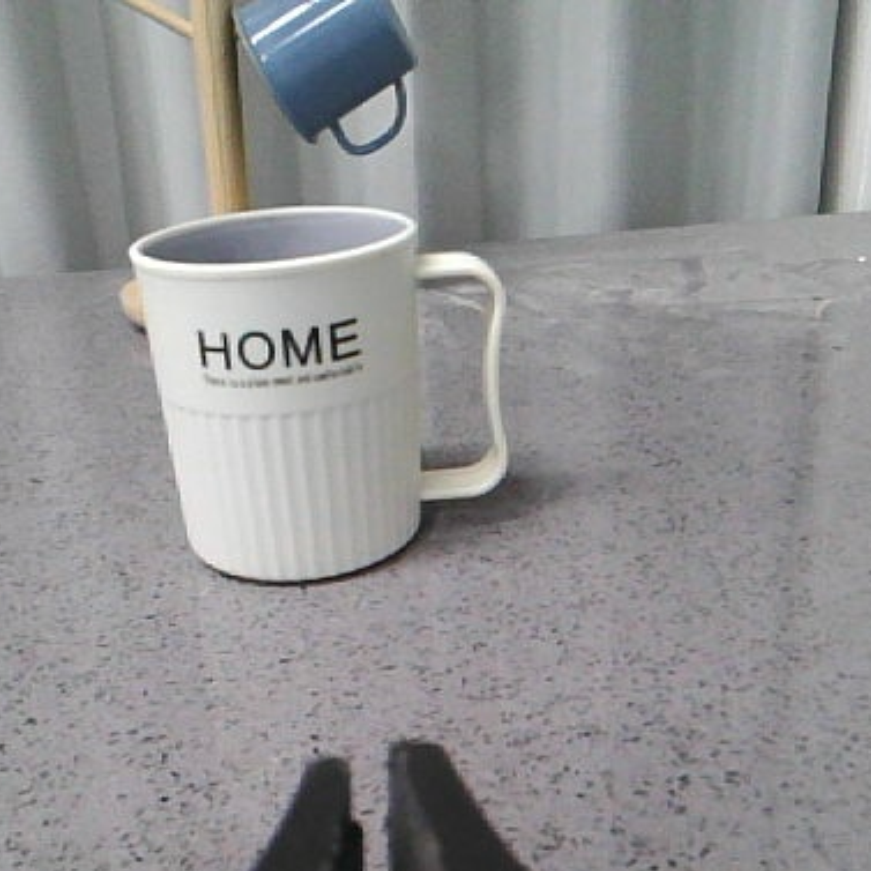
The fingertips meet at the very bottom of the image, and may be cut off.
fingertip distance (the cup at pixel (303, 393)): 19.2 centimeters.
